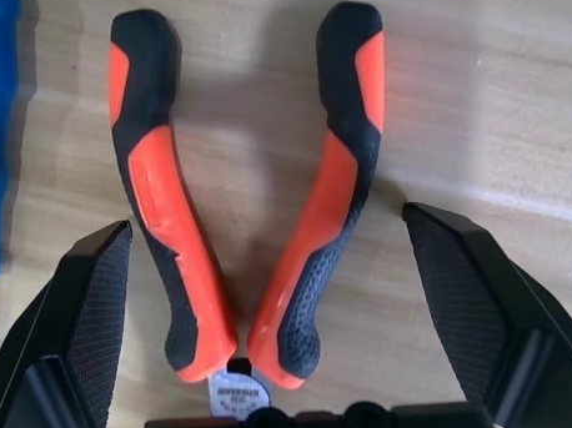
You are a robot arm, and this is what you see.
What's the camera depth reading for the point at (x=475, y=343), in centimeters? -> 9.3 centimetres.
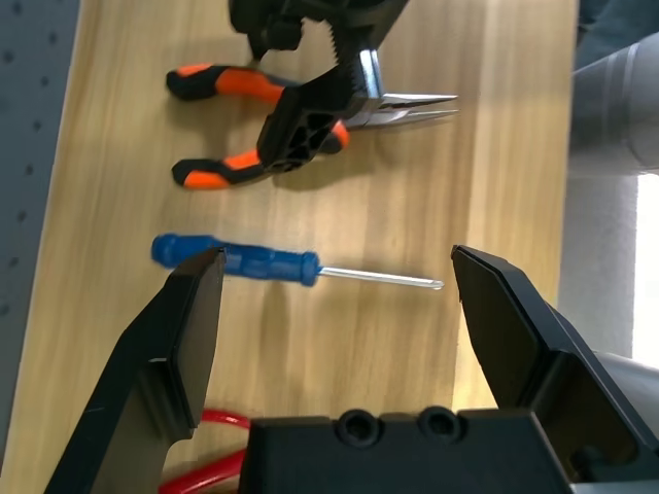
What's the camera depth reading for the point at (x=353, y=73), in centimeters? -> 16.5 centimetres.
